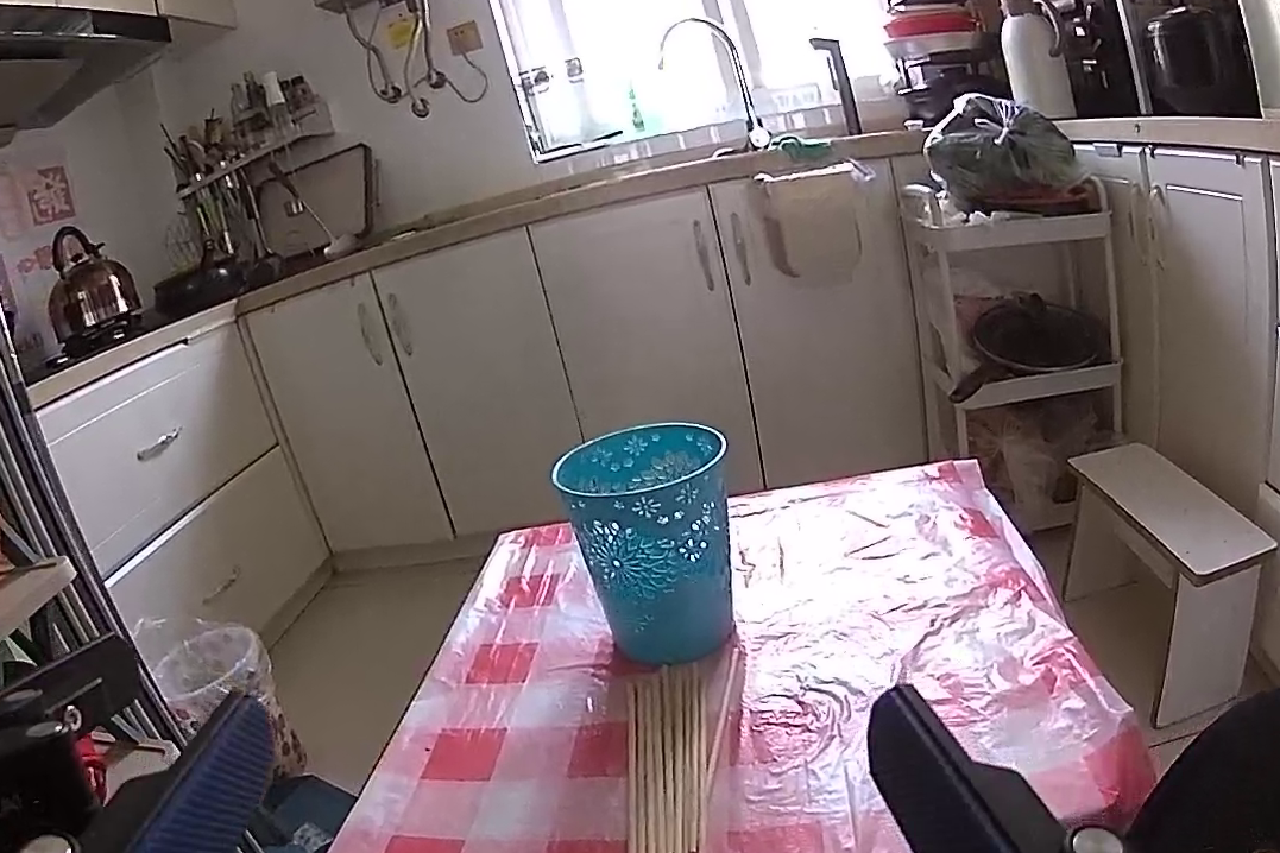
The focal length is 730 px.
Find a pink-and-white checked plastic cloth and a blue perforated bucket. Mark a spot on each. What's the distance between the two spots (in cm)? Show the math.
Pink-and-white checked plastic cloth: at (483, 844), depth ≈ 42.6 cm
Blue perforated bucket: at (628, 468), depth ≈ 61.3 cm
Gap in the image plane ≈ 26.5 cm
Depth gap = 61.3 - 42.6 = 18.7 cm
Straight-line distance = √(gap in the image plane² + depth gap²) = √(26.5² + 18.7²) = 32.4 cm
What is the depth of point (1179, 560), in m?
0.680
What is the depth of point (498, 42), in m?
1.728
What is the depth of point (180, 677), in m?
1.137
